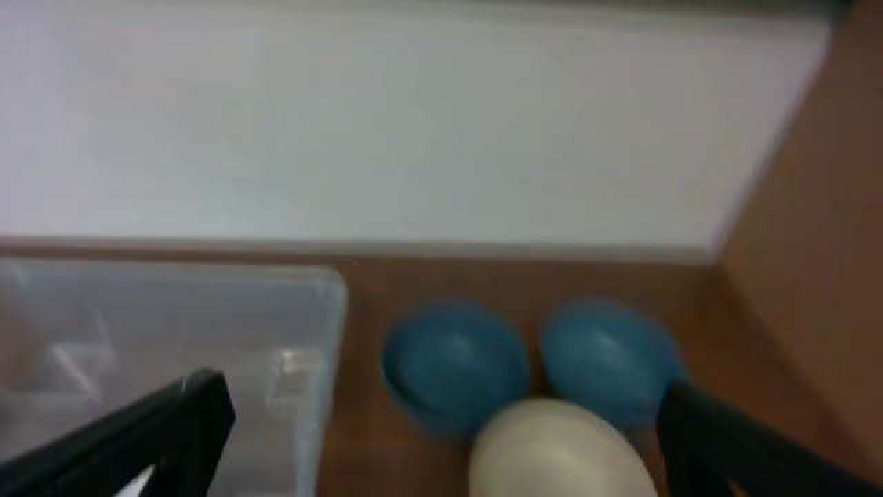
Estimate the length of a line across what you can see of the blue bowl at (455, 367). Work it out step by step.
Real size: about 15.6 cm
Edges: (400, 405), (508, 325)
Size in the image = sqrt((508 - 400)^2 + (405 - 325)^2) = 134 px
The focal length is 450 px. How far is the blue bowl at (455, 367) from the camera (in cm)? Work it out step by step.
Depth = focal length * real size / size in the image = 450 * 15.6 / 134 = 52.4 cm
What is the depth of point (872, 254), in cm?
49.9
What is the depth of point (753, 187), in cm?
66.1
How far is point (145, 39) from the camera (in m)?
0.509
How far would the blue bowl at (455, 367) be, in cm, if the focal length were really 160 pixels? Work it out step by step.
Depth = focal length * real size / size in the image = 160 * 15.6 / 134 = 18.6 cm
